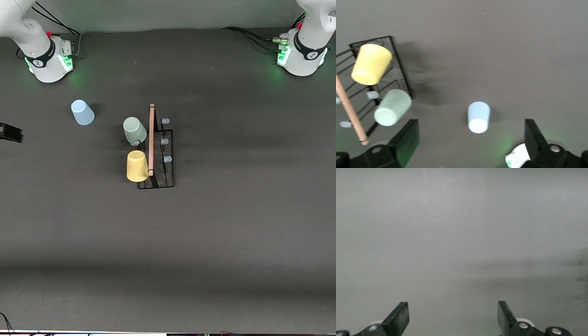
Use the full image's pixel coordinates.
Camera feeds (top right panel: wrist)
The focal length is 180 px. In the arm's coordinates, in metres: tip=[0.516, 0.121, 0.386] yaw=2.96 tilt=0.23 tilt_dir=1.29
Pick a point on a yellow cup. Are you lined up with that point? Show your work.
Yellow cup: pixel (371, 64)
Spot straight below the gripper: (477, 36)
Offset right in the image ≈ -0.250 m
Offset up in the image ≈ -0.033 m
Image right, in the arm's axes = (cos(yaw), sin(yaw)) = (cos(2.96), sin(2.96)) = (-0.984, 0.181)
Image up, in the arm's axes = (-sin(yaw), cos(yaw)) = (-0.181, -0.984)
Move = offset right × image right + offset up × image up = -0.250 × (-0.984, 0.181) + (-0.033) × (-0.181, -0.984) = (0.252, -0.013) m
Goal = tip + move = (0.516, 0.121) + (0.252, -0.013) = (0.768, 0.108) m
Length of the move = √(0.252² + (-0.013)²) = 0.252 m
Lined up (within 0.02 m)? 0.252 ≥ 0.02, so no
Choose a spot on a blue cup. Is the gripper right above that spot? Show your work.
Blue cup: pixel (478, 117)
Spot straight below the gripper: (477, 36)
Offset right in the image ≈ 0.001 m
Offset up in the image ≈ -0.241 m
Image right, in the arm's axes = (cos(yaw), sin(yaw)) = (cos(2.96), sin(2.96)) = (-0.984, 0.181)
Image up, in the arm's axes = (-sin(yaw), cos(yaw)) = (-0.181, -0.984)
Move = offset right × image right + offset up × image up = 0.001 × (-0.984, 0.181) + (-0.241) × (-0.181, -0.984) = (0.043, 0.237) m
Goal = tip + move = (0.516, 0.121) + (0.043, 0.237) = (0.559, 0.358) m
Length of the move = √(0.043² + 0.237²) = 0.241 m
Lined up (within 0.02 m)? 0.241 ≥ 0.02, so no
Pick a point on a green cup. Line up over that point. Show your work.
Green cup: pixel (392, 108)
Spot straight below the gripper: (477, 36)
Offset right in the image ≈ -0.225 m
Offset up in the image ≈ -0.159 m
Image right, in the arm's axes = (cos(yaw), sin(yaw)) = (cos(2.96), sin(2.96)) = (-0.984, 0.181)
Image up, in the arm's axes = (-sin(yaw), cos(yaw)) = (-0.181, -0.984)
Move = offset right × image right + offset up × image up = -0.225 × (-0.984, 0.181) + (-0.159) × (-0.181, -0.984) = (0.250, 0.116) m
Goal = tip + move = (0.516, 0.121) + (0.250, 0.116) = (0.766, 0.237) m
Length of the move = √(0.250² + 0.116²) = 0.276 m
Lined up before moving (within 0.02 m)? 0.276 ≥ 0.02, so no
